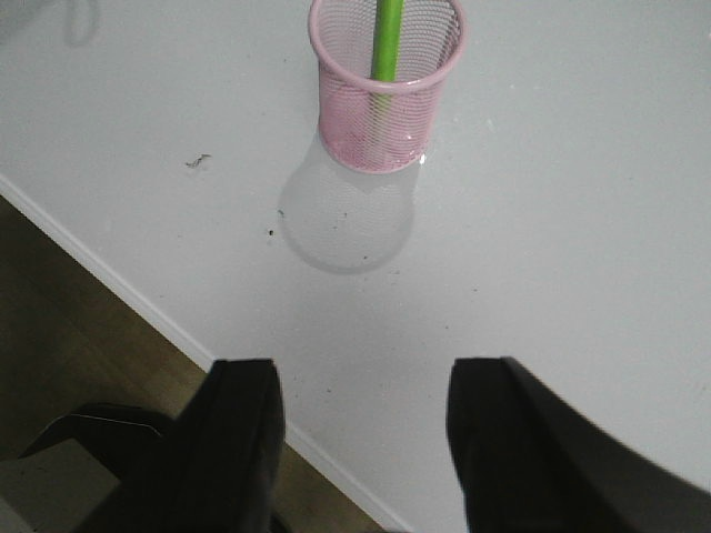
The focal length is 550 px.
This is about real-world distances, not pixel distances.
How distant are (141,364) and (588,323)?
2.853 ft

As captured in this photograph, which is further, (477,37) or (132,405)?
(132,405)

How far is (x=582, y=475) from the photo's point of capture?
0.07 meters

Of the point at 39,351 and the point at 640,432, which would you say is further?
the point at 39,351

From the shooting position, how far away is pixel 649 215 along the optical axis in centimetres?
39.1

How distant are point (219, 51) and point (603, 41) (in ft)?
1.01

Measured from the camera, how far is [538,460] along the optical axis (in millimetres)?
84

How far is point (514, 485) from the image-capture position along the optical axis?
7.9 centimetres

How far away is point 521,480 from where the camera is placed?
0.264ft

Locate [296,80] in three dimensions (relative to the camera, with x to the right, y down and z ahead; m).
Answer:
(-0.042, -0.131, 0.416)

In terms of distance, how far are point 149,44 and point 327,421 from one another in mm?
308

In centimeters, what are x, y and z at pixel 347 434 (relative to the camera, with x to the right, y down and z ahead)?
(-0.3, 10.6, 32.2)

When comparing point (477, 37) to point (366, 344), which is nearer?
point (366, 344)

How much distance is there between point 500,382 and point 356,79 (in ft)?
0.75

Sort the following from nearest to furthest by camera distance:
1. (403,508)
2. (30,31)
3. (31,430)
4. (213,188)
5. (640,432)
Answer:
1. (403,508)
2. (640,432)
3. (213,188)
4. (30,31)
5. (31,430)

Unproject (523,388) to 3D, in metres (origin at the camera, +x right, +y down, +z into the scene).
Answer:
(0.031, 0.024, 0.098)

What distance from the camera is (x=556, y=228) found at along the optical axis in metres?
0.38

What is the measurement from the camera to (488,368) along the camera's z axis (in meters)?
0.11

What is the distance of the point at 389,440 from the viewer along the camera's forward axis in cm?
32.2

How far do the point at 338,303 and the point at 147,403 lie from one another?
2.567ft

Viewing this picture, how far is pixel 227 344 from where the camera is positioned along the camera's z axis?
33.7cm

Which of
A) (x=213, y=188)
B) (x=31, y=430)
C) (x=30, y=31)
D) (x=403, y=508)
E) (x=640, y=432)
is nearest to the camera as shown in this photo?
(x=403, y=508)
